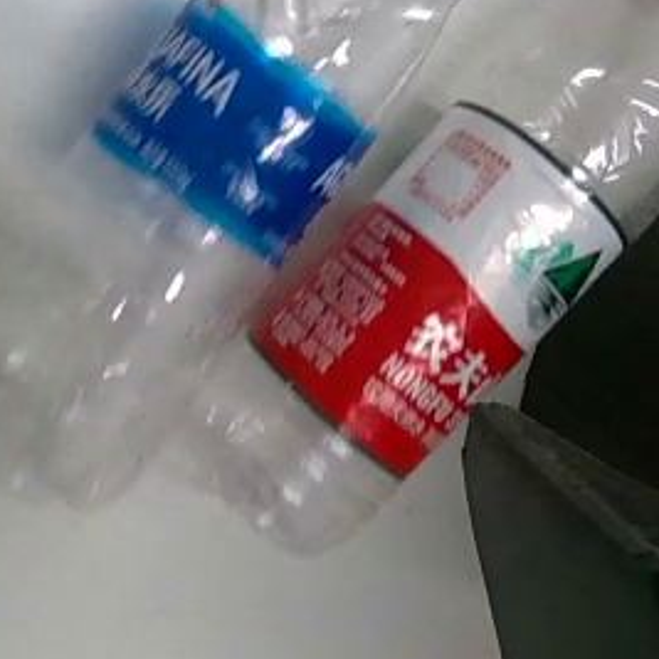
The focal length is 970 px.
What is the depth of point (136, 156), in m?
0.220
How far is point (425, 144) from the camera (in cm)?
26.9
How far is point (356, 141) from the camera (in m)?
0.224
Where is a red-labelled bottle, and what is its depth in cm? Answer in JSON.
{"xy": [581, 124], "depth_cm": 24.7}
